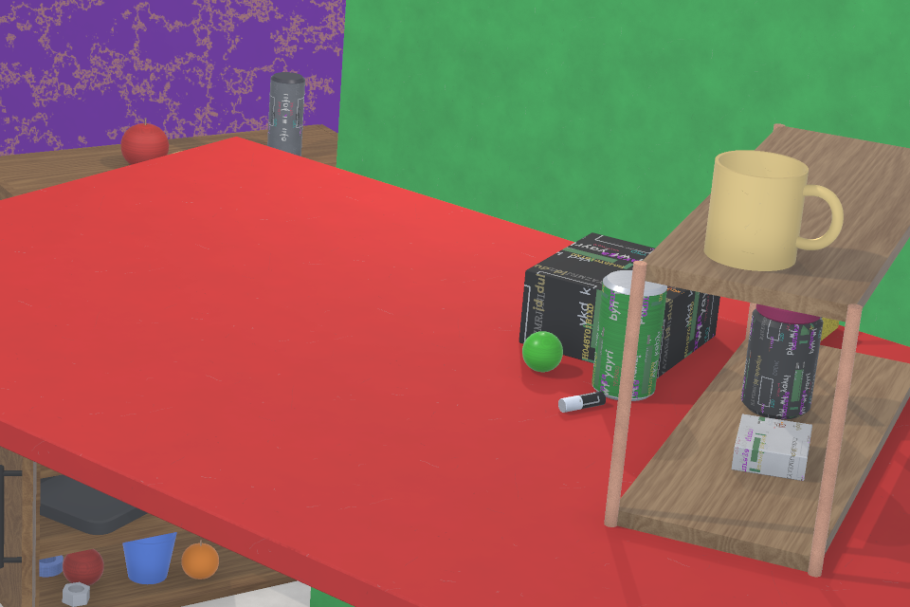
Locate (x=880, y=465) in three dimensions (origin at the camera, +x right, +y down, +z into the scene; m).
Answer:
(0.417, 0.158, 2.141)

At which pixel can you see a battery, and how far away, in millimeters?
(581,401), 2204 millimeters

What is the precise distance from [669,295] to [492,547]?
0.485 m

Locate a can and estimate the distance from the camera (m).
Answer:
(615, 335), 2.216 m

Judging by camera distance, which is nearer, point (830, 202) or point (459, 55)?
point (830, 202)

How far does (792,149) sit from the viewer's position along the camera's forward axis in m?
2.249

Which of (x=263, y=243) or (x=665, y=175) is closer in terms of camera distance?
(x=263, y=243)

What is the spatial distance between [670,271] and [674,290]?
44.0 centimetres

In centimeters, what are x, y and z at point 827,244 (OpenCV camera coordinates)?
(32.2, -5.1, 189.2)

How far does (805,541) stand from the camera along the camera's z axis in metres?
1.939

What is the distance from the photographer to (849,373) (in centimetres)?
184.1

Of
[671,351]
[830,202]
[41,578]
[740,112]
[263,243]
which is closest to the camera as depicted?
[830,202]

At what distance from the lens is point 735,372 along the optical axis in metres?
2.297

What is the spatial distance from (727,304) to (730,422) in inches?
14.87

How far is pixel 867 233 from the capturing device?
2.009 meters

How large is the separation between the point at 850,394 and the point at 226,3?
10.033 feet

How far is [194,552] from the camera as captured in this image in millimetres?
3489

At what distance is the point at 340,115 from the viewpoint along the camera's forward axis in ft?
10.466

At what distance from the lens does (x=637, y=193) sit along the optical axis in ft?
9.535
